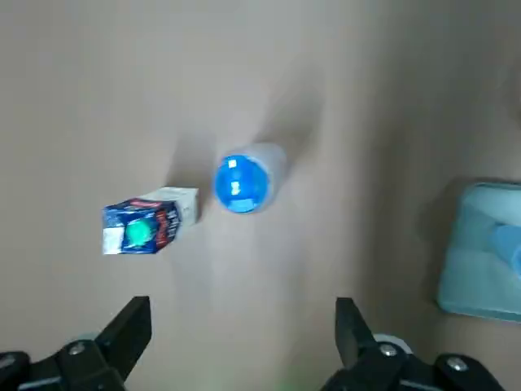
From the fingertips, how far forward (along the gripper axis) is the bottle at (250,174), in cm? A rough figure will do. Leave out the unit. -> 21
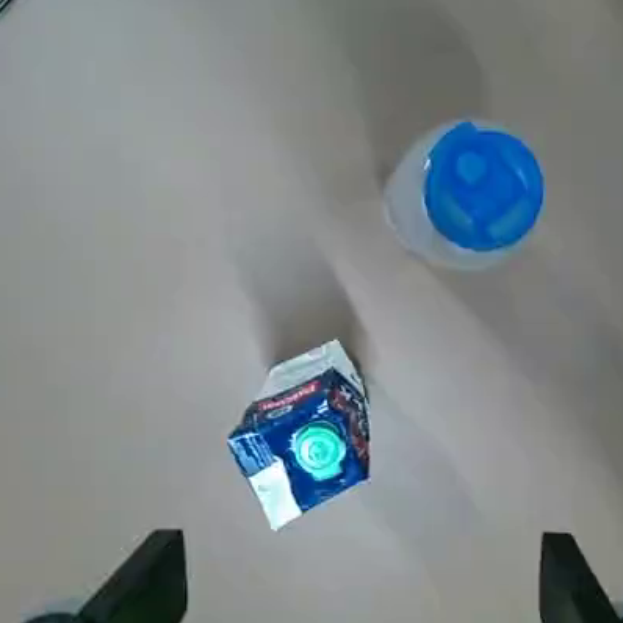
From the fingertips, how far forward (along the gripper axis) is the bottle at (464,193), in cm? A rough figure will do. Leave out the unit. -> 17
